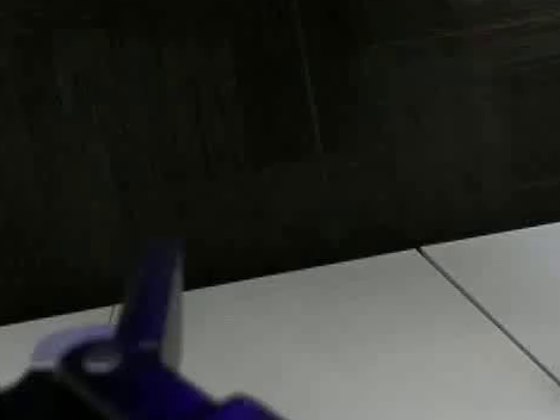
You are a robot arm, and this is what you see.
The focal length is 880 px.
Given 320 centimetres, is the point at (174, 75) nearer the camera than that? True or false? true
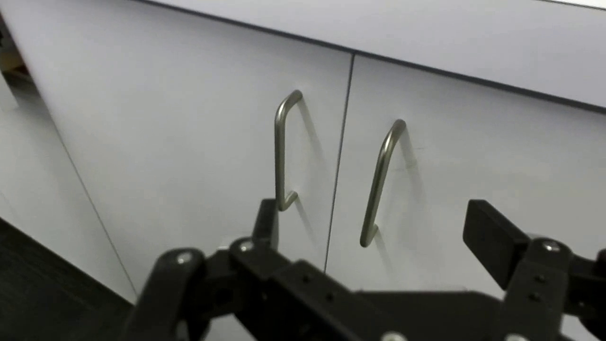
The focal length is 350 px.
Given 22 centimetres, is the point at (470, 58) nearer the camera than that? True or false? true
